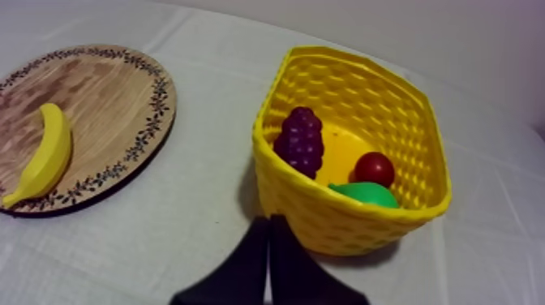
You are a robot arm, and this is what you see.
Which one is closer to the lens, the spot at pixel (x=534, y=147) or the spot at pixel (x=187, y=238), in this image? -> The spot at pixel (x=187, y=238) sits closer.
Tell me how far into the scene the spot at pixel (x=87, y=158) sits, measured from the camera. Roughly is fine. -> Its depth is about 287 millimeters.
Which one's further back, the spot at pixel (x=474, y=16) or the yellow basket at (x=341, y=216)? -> Looks like the spot at pixel (x=474, y=16).
